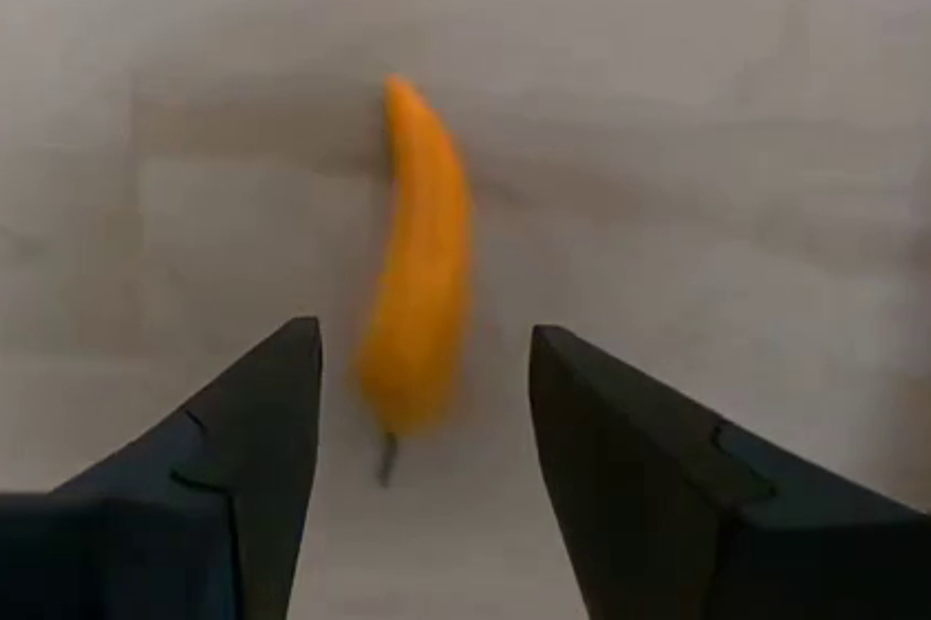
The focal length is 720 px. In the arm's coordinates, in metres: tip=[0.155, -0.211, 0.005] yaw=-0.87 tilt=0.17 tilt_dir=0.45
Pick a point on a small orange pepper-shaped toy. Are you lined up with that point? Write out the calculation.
Small orange pepper-shaped toy: at (418, 287)
Spot straight below the gripper: (434, 342)
Offset right in the picture ≈ -0.003 m
Offset up in the picture ≈ 0.009 m
Picture right, in the arm's axes = (cos(yaw), sin(yaw)) = (cos(-0.87), sin(-0.87)) = (0.645, -0.764)
Picture up, in the arm's axes = (-sin(yaw), cos(yaw)) = (0.764, 0.645)
Move = offset right × picture right + offset up × picture up = -0.003 × (0.645, -0.764) + 0.009 × (0.764, 0.645) = (0.005, 0.008) m
Goal = tip + move = (0.155, -0.211) + (0.005, 0.008) = (0.160, -0.203) m
Length of the move = √(0.005² + 0.008²) = 0.009 m
Lined up (within 0.02 m)? 0.009 < 0.02, so yes
